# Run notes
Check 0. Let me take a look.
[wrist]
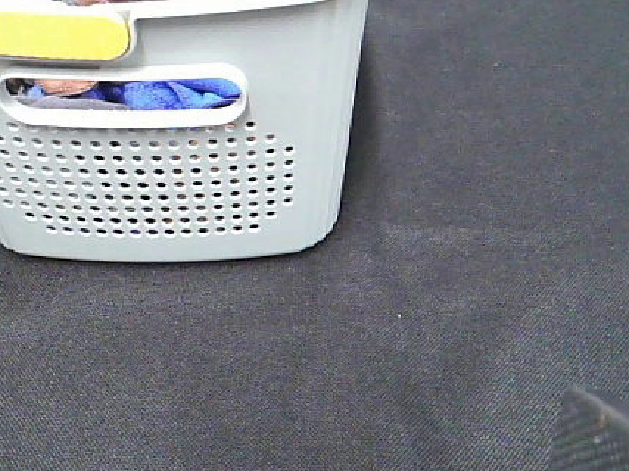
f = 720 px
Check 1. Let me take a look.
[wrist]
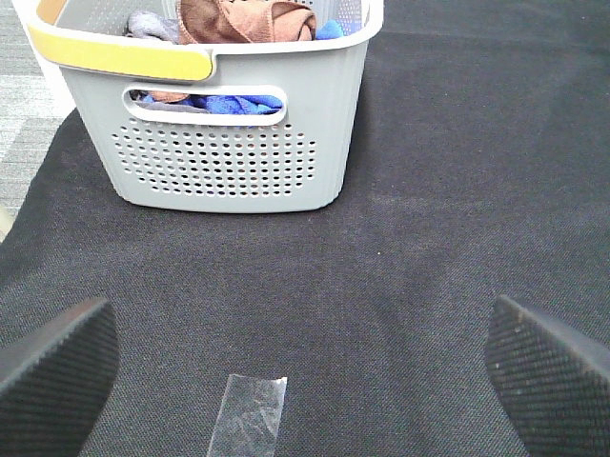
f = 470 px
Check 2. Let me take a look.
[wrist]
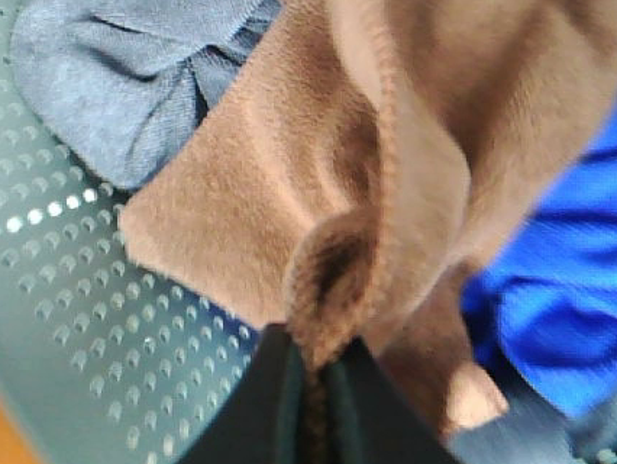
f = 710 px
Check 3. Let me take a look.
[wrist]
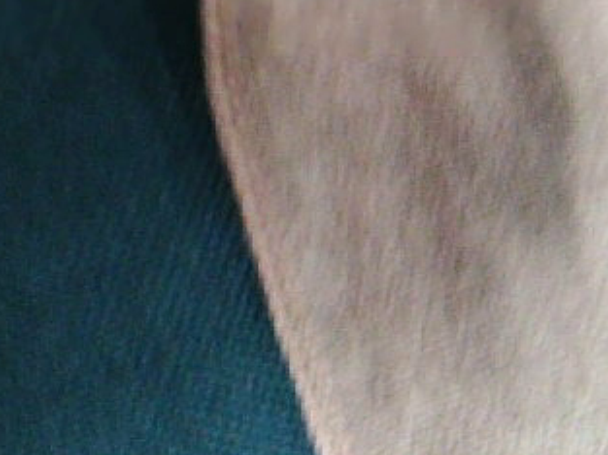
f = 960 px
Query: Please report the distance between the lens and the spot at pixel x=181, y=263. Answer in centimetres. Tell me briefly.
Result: It's 13.8 cm away.
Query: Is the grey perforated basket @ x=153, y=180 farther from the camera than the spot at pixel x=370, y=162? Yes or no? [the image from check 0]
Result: No.
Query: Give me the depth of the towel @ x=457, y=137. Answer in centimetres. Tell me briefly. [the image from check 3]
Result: 14.7 cm from the camera.
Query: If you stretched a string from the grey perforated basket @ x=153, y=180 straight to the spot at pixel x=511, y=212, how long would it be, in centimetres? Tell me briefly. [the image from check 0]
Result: Approximately 24.7 cm.
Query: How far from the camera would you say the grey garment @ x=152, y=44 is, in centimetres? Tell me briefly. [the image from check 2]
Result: About 29.3 cm from the camera.
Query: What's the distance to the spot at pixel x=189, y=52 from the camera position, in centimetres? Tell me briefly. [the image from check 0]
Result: Roughly 33.4 cm.
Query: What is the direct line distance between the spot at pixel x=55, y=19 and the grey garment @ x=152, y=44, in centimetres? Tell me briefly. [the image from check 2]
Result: My estimate is 4.4 cm.
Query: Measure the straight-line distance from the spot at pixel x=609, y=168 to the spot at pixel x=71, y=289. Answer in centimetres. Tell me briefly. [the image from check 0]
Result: Estimated: 38.2 cm.
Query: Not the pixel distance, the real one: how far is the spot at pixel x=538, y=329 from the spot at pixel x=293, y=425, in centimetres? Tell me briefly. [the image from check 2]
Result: They're about 18.9 cm apart.
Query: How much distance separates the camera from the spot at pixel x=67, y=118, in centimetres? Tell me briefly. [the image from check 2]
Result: Depth: 29.2 cm.
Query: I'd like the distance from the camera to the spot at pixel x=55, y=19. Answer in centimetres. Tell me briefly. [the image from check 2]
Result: The spot at pixel x=55, y=19 sits about 29.8 cm away.
